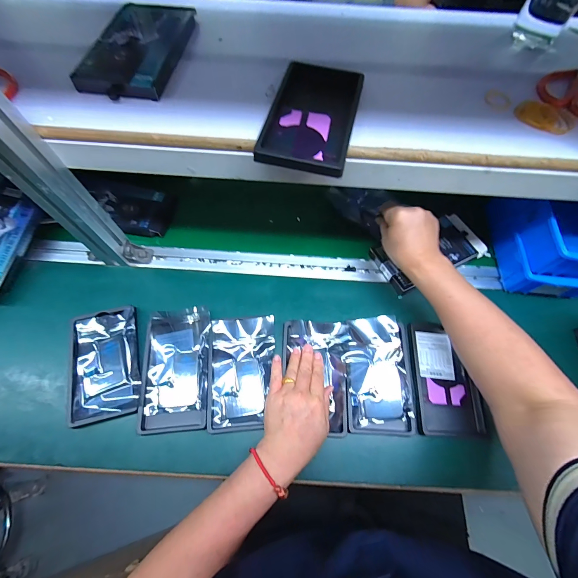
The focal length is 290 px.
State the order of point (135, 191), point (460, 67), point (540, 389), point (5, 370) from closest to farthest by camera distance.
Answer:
point (540, 389)
point (460, 67)
point (5, 370)
point (135, 191)

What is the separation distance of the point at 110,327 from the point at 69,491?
0.882 m

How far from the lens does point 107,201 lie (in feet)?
1.704

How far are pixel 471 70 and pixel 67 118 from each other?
48.0 centimetres

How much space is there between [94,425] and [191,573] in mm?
218

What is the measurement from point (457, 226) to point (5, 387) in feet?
2.507

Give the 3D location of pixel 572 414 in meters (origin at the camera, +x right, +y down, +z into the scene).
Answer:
(0.281, 0.124, 0.289)

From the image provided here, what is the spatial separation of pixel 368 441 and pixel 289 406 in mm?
125

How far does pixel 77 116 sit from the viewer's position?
321 mm

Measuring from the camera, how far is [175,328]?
17.65 inches

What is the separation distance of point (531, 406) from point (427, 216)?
25.2cm

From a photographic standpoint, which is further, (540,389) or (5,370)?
(5,370)

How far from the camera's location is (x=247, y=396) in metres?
0.418

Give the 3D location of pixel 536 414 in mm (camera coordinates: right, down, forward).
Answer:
(259, 131, 305)

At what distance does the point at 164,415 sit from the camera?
1.326 feet

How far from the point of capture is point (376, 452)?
15.37 inches

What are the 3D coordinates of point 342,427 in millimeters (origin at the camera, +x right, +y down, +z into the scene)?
(74, 189, 399)

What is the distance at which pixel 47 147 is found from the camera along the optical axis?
327 millimetres

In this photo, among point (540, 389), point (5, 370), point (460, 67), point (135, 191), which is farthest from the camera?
point (135, 191)

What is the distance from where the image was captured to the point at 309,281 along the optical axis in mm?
500

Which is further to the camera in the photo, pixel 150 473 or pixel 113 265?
pixel 113 265

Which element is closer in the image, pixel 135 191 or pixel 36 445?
pixel 36 445

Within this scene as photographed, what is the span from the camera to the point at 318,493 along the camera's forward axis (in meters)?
0.469
